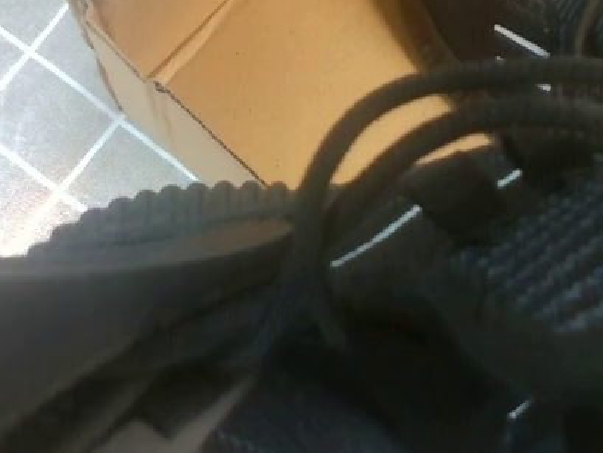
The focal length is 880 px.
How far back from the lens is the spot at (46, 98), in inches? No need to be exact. 15
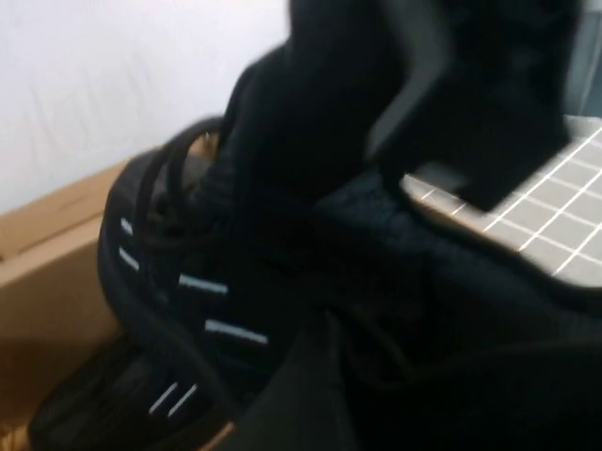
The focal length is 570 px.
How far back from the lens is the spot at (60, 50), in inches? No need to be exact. 21
